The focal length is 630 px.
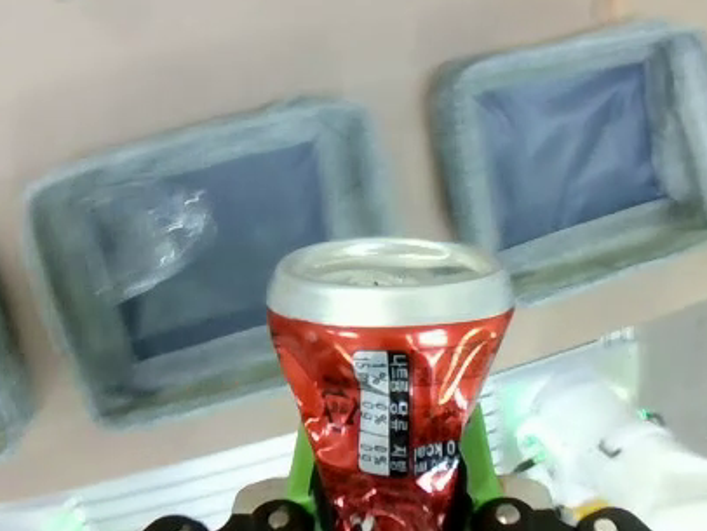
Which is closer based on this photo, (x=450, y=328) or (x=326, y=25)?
(x=450, y=328)

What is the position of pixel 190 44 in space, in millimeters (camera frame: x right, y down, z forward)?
(-141, -192, 514)

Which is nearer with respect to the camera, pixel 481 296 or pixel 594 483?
pixel 481 296

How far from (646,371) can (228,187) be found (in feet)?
5.558

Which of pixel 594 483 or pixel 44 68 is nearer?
pixel 44 68

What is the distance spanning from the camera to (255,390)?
0.525m

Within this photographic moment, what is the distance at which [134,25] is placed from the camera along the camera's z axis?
499 millimetres

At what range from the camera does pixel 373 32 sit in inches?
21.54

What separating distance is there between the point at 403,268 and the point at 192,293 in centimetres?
47.2

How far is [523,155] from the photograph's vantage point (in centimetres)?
60.1

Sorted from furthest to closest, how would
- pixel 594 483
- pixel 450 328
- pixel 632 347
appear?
1. pixel 632 347
2. pixel 594 483
3. pixel 450 328

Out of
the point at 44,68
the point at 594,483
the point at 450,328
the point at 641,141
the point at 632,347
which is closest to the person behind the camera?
the point at 450,328

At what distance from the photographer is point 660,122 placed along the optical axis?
23.92 inches

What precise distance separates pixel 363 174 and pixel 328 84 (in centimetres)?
9.3

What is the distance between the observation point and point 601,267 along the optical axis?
0.589 m

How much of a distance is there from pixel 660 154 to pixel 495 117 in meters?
0.204

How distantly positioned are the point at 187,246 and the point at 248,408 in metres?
0.175

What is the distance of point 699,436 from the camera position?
6.485 feet

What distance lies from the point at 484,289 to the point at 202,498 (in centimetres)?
76.1

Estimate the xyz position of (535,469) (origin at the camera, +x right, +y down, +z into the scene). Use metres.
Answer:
(0.255, 0.285, 0.830)

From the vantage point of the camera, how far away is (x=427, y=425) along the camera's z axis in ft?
0.363

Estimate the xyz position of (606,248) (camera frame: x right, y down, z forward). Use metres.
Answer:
(0.266, -0.019, 0.627)

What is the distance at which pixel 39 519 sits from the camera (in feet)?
2.361
